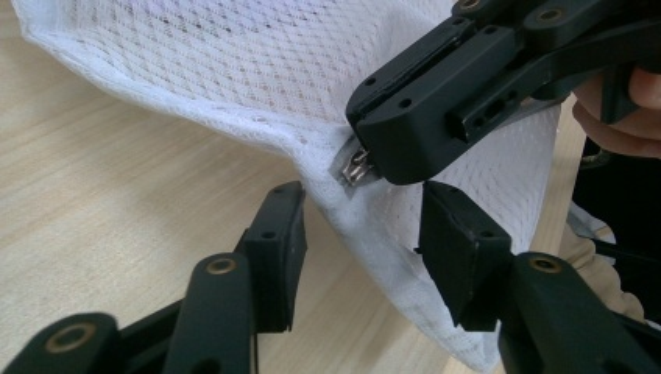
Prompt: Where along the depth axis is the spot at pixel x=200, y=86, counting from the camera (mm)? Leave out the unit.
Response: 145

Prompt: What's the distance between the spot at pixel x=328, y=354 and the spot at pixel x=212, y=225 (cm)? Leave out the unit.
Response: 6.7

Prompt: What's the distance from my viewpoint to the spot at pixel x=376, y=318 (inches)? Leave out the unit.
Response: 5.8

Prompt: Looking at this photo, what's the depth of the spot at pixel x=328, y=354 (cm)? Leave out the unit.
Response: 13.2

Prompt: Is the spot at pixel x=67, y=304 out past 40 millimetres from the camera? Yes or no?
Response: Yes.

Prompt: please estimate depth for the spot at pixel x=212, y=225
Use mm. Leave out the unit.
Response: 131

